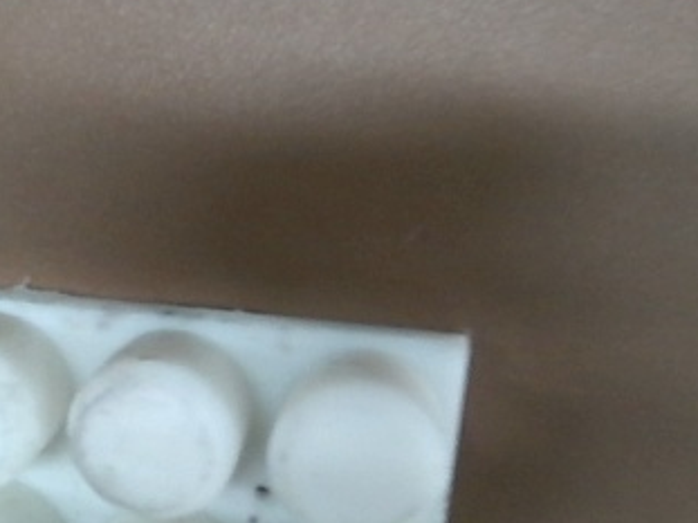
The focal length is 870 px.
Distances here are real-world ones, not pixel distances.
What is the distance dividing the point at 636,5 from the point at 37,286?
0.11 metres

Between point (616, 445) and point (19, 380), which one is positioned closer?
point (19, 380)

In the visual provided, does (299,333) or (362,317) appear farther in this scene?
(362,317)

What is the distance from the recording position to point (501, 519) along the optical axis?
6.04 inches

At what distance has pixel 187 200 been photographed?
14.5 centimetres

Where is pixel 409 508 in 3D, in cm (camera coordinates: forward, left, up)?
(11.9, -0.8, -3.4)

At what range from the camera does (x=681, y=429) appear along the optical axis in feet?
0.49

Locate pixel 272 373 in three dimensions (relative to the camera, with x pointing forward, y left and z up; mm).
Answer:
(129, 12, -17)

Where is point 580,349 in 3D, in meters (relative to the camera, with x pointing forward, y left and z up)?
(0.147, -0.038, -0.015)

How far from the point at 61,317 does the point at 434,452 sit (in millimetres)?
60

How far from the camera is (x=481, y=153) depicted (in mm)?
142

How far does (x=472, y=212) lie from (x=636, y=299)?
0.03m

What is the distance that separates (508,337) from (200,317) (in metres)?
0.05

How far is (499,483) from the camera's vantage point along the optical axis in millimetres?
152

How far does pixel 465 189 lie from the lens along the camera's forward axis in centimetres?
14.3

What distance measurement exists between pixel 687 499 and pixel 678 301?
0.113ft

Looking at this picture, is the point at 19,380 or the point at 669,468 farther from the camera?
the point at 669,468

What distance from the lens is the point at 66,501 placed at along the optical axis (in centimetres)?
13.6

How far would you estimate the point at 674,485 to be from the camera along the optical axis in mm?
150

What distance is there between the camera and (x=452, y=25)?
13.8 centimetres
